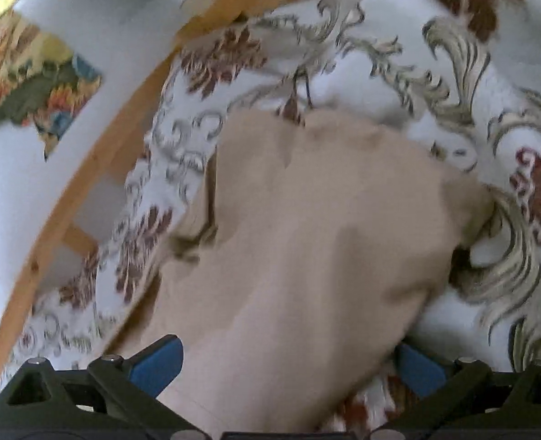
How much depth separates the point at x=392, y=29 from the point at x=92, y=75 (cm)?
About 48.2 centimetres

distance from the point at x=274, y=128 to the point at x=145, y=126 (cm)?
About 49.0 centimetres

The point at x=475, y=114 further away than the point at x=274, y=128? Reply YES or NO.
NO

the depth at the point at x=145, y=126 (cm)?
About 69.7 centimetres

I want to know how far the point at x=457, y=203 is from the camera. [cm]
About 13.0 centimetres

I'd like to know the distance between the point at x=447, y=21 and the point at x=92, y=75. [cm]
About 78.6 centimetres

